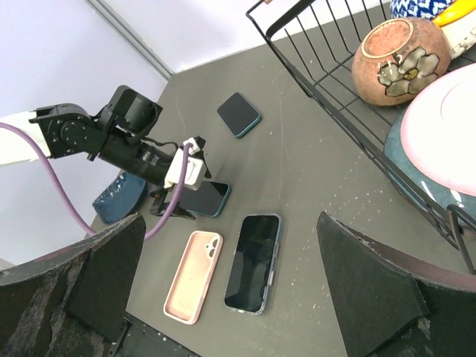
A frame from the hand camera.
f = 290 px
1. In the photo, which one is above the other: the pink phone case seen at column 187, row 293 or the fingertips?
The fingertips.
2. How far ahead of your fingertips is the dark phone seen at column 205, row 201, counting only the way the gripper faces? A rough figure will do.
26 centimeters.
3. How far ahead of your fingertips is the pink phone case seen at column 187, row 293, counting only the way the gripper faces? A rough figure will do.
9 centimeters.
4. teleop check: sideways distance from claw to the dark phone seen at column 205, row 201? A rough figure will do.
6 centimeters left.
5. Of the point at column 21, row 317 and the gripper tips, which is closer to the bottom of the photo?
The point at column 21, row 317.
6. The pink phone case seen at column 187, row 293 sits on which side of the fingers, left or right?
Left.
